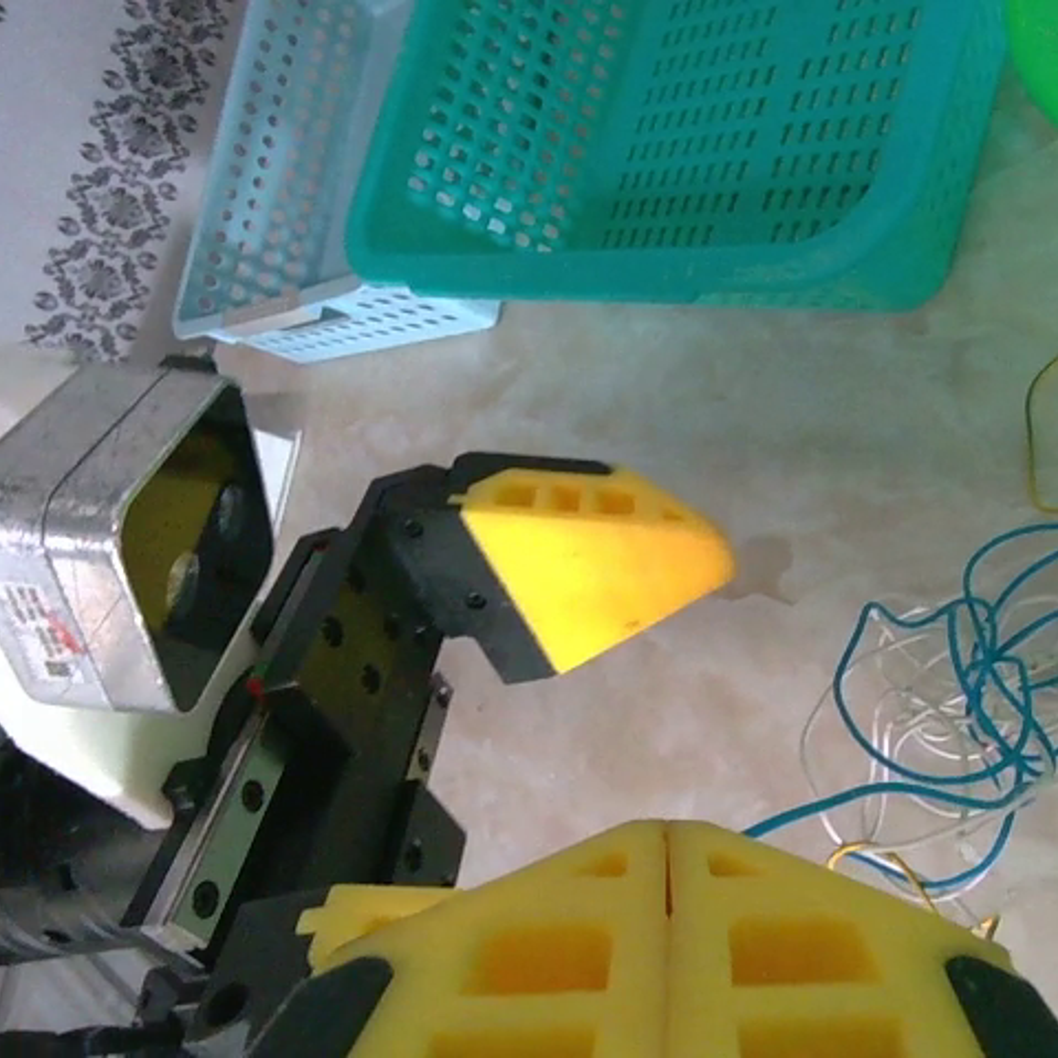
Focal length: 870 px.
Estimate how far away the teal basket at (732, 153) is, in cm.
35.2
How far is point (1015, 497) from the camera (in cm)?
28.5
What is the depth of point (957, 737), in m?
0.279
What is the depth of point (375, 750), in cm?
18.4
